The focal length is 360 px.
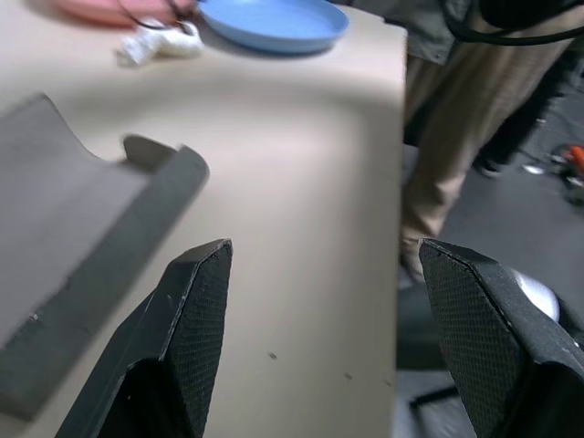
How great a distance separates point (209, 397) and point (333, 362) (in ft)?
0.325

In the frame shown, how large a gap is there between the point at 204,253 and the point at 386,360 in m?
0.121

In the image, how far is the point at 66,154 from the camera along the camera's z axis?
0.779ft

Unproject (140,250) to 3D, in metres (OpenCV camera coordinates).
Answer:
(-0.073, 0.015, 0.176)

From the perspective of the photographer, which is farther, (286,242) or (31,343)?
(286,242)

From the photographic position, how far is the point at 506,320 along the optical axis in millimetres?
64

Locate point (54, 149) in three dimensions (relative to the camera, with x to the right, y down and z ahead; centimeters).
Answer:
(-15.1, -4.5, 22.9)

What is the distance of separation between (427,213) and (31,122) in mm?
935

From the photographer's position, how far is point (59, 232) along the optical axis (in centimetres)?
20.1

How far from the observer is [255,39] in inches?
15.56

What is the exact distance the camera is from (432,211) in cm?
97.5

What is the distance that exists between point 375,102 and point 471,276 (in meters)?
0.316

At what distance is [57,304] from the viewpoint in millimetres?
136

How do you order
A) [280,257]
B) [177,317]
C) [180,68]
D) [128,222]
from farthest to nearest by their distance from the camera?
1. [180,68]
2. [280,257]
3. [128,222]
4. [177,317]

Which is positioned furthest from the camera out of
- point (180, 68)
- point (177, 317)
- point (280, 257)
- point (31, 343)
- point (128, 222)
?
point (180, 68)

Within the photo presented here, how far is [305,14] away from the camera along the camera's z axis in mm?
506

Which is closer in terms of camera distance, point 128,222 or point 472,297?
point 472,297

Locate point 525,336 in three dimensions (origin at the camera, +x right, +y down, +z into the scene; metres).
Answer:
(0.040, 0.020, 0.060)

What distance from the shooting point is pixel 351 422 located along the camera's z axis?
0.485ft

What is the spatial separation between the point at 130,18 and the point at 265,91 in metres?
0.189

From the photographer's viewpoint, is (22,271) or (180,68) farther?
(180,68)

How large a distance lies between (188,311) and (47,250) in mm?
166

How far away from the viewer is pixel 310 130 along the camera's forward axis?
0.306 meters
